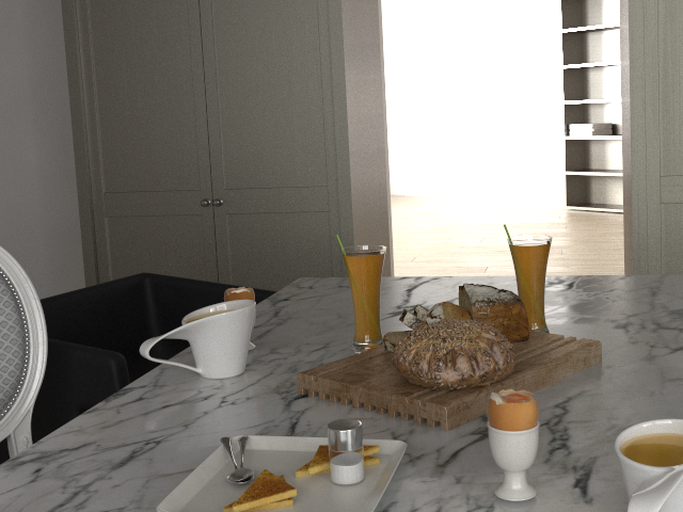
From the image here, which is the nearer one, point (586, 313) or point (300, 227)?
point (586, 313)

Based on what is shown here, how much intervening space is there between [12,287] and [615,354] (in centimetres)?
99

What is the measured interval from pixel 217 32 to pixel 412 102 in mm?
6600

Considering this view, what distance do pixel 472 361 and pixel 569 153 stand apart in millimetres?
7102

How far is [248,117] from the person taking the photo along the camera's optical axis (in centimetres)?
337

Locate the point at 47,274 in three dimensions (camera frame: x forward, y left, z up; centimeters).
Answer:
(426, 130, -8)

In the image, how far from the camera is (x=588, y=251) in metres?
5.85

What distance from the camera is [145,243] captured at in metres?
3.55

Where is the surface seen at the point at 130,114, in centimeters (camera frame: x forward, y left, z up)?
(348, 77, 52)

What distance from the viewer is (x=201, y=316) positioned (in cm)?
143

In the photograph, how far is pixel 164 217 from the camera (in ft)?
11.5

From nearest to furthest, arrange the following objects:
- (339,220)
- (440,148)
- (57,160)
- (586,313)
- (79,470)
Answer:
1. (79,470)
2. (586,313)
3. (339,220)
4. (57,160)
5. (440,148)

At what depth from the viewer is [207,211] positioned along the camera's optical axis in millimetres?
3456

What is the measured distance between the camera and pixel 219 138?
11.1ft

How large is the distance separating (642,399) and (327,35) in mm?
2293

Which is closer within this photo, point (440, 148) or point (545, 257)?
point (545, 257)

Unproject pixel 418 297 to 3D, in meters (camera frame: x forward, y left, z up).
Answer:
(1.89, -0.15, -0.08)

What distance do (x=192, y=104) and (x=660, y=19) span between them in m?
1.63

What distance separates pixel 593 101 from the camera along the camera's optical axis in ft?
25.0

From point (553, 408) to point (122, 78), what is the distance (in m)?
2.66

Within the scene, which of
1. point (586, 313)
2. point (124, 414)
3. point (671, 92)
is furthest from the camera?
point (671, 92)

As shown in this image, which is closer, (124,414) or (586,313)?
(124,414)

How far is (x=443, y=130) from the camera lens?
373 inches
